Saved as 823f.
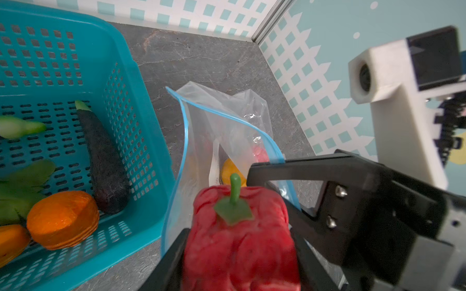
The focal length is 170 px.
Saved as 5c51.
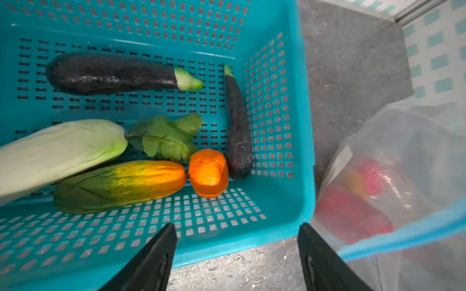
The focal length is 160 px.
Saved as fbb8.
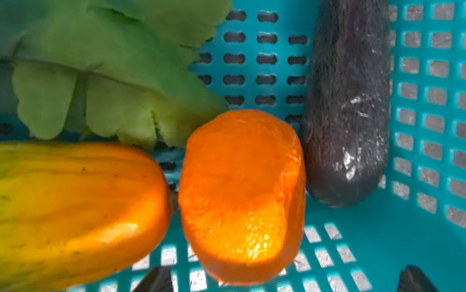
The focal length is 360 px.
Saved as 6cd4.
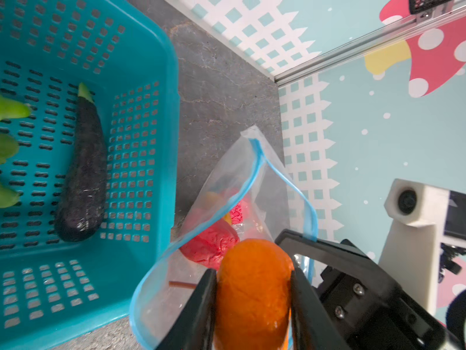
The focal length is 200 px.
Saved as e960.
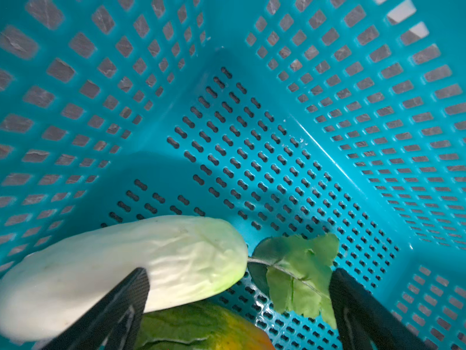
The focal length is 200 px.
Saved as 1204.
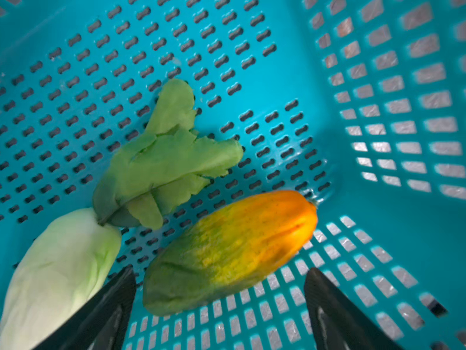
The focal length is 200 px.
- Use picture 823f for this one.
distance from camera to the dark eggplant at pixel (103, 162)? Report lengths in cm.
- About 23.0 cm.
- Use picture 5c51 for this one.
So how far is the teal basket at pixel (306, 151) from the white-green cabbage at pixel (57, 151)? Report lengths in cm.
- 24.2 cm or so.
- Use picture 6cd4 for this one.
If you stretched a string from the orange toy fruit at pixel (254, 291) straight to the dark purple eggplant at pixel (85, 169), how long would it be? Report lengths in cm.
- Best guess: 21.8 cm.
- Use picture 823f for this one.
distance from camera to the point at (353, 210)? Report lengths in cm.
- Its depth is about 10.7 cm.
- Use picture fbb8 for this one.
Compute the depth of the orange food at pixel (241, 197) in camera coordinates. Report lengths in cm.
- Somewhere near 12.0 cm.
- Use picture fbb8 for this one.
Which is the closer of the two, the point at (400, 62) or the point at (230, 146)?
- Looks like the point at (230, 146).
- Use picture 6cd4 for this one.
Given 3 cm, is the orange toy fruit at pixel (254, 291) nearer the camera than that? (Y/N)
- N
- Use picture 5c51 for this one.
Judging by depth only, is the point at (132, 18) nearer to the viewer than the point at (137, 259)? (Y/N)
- N
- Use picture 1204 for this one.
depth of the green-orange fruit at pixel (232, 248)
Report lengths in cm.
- It's about 12.1 cm away.
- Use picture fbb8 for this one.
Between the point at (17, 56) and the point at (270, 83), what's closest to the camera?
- That's the point at (17, 56).
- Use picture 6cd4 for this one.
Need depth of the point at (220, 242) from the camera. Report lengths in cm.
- That's 23.6 cm.
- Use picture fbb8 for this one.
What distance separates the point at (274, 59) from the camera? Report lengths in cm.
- Somewhere near 16.6 cm.
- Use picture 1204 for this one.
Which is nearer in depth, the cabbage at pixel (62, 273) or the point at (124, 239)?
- Going with the cabbage at pixel (62, 273).
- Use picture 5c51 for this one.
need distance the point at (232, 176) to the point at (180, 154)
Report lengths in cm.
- About 7.4 cm, straight-line.
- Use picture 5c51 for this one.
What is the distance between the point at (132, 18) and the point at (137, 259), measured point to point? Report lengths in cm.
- The distance is about 24.0 cm.
